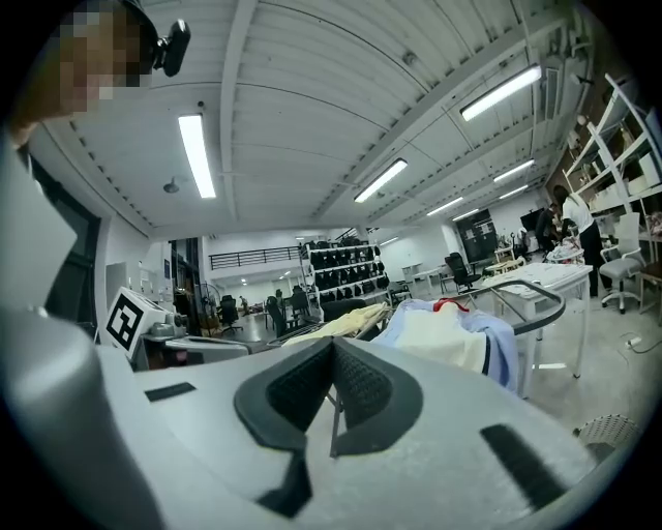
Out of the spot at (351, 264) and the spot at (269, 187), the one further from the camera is the spot at (351, 264).
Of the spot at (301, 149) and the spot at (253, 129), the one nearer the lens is the spot at (253, 129).
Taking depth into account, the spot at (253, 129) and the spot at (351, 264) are 3.08m apart.
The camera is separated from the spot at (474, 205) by 3.87m.
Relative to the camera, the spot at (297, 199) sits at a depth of 3.09m.
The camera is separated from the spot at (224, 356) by 0.15m.
